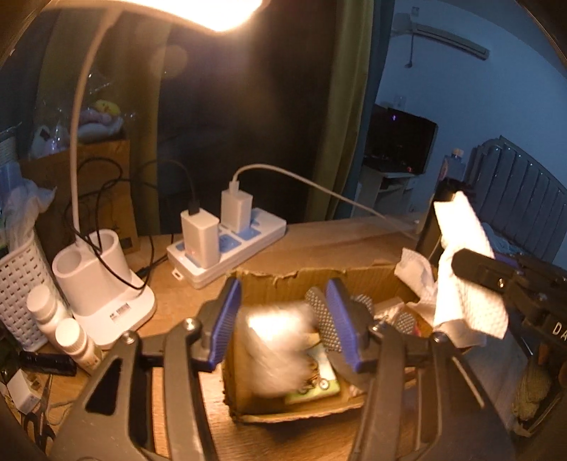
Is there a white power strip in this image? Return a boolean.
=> true
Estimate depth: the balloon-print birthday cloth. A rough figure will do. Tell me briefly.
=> There isn't a balloon-print birthday cloth in this view.
